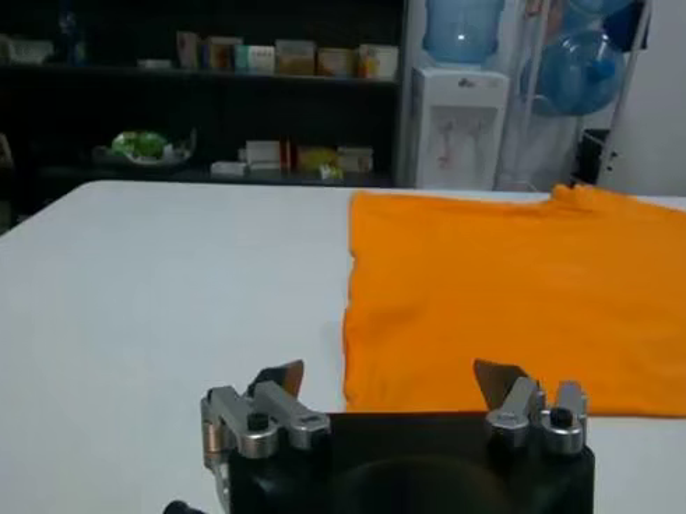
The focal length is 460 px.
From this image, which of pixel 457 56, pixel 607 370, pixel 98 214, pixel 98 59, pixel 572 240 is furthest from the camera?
pixel 98 59

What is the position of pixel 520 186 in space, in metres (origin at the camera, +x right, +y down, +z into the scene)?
(0.806, -0.320, 2.035)

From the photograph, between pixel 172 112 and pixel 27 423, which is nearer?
pixel 27 423

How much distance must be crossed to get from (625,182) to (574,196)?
67.34 inches

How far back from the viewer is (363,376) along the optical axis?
345 millimetres

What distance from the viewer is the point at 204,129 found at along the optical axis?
1978 mm

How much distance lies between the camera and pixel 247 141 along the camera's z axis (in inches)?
74.26

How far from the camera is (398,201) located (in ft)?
2.177

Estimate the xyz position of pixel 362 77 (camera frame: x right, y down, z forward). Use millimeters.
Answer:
(75, -670, 1718)

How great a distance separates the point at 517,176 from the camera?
2.050 metres

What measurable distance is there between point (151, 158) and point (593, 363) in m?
1.748

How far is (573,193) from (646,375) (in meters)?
0.402

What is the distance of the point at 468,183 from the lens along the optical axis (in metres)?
1.708

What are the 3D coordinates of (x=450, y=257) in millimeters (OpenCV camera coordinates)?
(124, 1, 523)

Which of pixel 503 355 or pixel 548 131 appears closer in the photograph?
pixel 503 355

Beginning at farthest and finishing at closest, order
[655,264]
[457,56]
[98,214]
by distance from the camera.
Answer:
[457,56] > [98,214] > [655,264]

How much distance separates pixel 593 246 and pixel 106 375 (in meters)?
0.537

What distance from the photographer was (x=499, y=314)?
42.1cm

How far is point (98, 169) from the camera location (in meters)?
1.832

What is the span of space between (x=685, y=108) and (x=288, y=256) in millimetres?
2177

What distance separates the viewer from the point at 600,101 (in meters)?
1.493

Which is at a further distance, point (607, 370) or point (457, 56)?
point (457, 56)

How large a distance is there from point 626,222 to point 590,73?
3.522 feet
